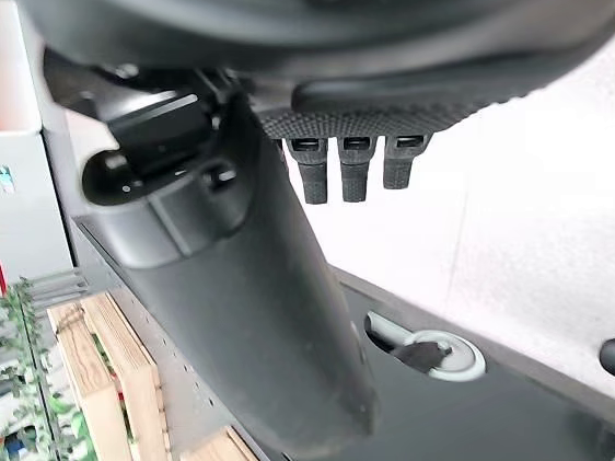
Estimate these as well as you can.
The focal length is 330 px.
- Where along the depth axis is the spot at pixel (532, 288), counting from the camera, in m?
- 0.513 m
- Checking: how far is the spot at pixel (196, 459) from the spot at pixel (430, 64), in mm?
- 528 mm
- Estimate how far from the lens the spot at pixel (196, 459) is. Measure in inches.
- 17.1 in
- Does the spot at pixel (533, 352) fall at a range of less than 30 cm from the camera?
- Nope
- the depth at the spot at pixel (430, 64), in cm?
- 5.0 cm
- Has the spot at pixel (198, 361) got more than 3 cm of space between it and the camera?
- Yep
